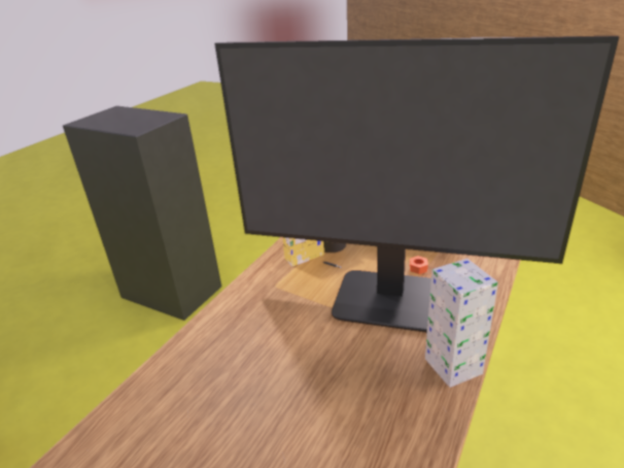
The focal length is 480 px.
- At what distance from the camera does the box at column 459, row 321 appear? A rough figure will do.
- ~73 centimetres
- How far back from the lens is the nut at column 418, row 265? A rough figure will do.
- ~108 centimetres
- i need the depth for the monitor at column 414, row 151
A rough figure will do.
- ~83 centimetres
